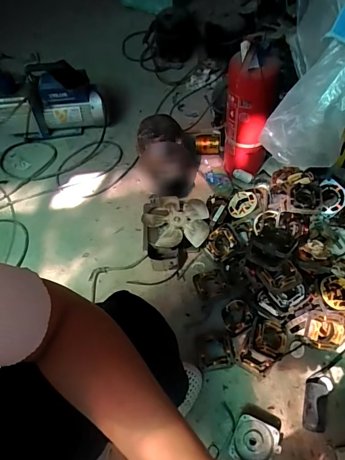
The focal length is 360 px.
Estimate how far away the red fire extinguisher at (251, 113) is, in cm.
103.9
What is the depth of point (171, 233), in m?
0.975
